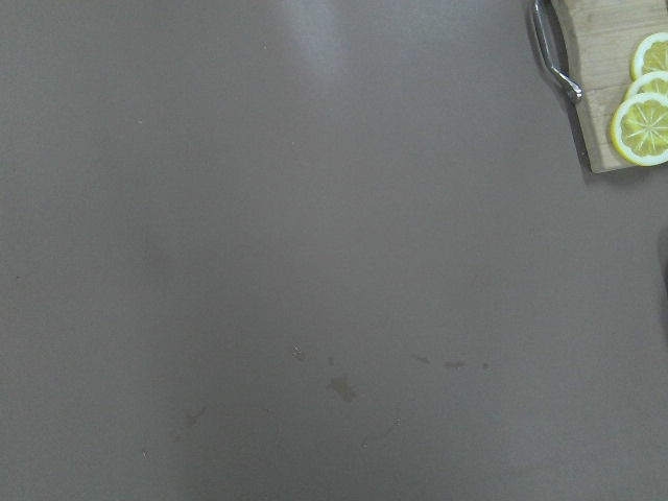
[request] Let me know the depth of the spot at pixel (342, 456). Roughly is fine. Write numbers in words.
[reply] thirty-six centimetres
[request] What is the depth value of the spot at pixel (366, 453)? Roughly is fine. Write numbers in words.
[reply] thirty-seven centimetres
[request] How far is it from the spot at pixel (595, 416) over to the spot at pixel (556, 433)? Roughly is fine. Write numbers in words.
[reply] three centimetres
[request] Estimate the camera's range to the spot at pixel (79, 49). Roughly is fine. Write numbers in words.
[reply] thirty-seven centimetres
